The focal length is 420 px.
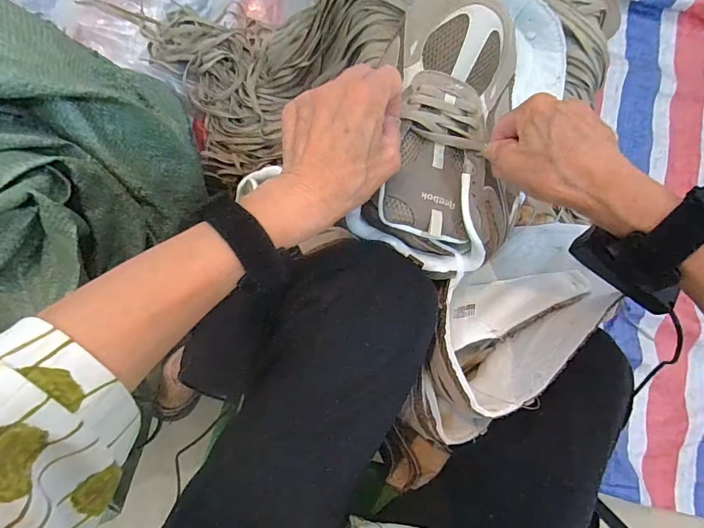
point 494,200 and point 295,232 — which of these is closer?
point 295,232

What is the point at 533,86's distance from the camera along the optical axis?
39.1cm

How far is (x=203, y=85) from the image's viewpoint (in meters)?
0.65

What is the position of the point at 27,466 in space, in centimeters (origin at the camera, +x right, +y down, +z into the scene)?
(-13.5, 8.5, 18.6)

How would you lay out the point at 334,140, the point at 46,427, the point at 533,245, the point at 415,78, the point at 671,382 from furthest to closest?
the point at 671,382 → the point at 533,245 → the point at 415,78 → the point at 334,140 → the point at 46,427

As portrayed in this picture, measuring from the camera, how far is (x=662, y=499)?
750 mm

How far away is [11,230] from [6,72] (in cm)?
14.2

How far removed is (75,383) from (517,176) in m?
0.26

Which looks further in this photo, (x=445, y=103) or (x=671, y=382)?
(x=671, y=382)

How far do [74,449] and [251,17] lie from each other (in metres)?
0.72

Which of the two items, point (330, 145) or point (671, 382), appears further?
point (671, 382)

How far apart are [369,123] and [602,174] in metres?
0.14

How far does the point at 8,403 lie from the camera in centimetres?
17.6

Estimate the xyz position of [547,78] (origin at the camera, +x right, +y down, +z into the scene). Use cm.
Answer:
(18.9, -17.9, 38.4)

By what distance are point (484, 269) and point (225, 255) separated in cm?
30.2

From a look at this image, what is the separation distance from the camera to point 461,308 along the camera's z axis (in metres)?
0.41

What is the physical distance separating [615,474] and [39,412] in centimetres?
85.2

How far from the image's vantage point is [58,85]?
1.242ft

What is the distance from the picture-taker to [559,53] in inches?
14.81

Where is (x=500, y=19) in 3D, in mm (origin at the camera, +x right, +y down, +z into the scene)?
(119, -195, 319)

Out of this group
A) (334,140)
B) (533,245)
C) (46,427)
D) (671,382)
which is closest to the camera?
(46,427)

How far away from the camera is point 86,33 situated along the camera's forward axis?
2.186ft

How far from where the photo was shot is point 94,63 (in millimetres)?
424
